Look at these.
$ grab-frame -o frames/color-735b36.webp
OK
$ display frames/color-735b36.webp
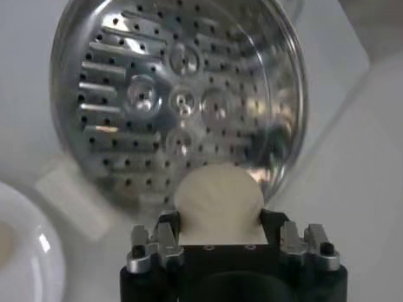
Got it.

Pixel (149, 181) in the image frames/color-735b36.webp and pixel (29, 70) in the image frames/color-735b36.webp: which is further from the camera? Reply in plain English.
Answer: Of pixel (149, 181) in the image frames/color-735b36.webp and pixel (29, 70) in the image frames/color-735b36.webp, the more distant from the viewpoint is pixel (29, 70) in the image frames/color-735b36.webp.
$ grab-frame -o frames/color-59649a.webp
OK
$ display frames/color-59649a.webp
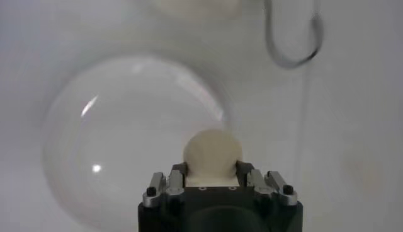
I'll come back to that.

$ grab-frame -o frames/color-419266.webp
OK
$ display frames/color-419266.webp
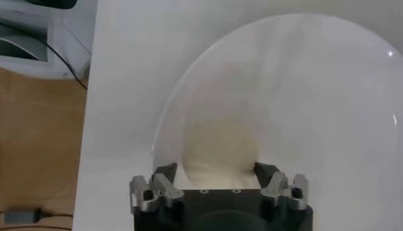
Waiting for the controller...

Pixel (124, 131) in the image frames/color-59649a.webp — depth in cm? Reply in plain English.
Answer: In camera coordinates, pixel (124, 131) in the image frames/color-59649a.webp has a depth of 36.7 centimeters.
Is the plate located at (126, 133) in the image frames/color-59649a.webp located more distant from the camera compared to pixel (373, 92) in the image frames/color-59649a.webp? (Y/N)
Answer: N
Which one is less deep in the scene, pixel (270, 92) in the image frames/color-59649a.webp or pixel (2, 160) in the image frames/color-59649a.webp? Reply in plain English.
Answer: In the depth comparison of pixel (270, 92) in the image frames/color-59649a.webp and pixel (2, 160) in the image frames/color-59649a.webp, the closer one is pixel (2, 160) in the image frames/color-59649a.webp.
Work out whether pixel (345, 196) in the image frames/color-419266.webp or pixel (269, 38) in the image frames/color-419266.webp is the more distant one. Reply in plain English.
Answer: When pixel (345, 196) in the image frames/color-419266.webp and pixel (269, 38) in the image frames/color-419266.webp are compared by camera distance, the farther is pixel (345, 196) in the image frames/color-419266.webp.
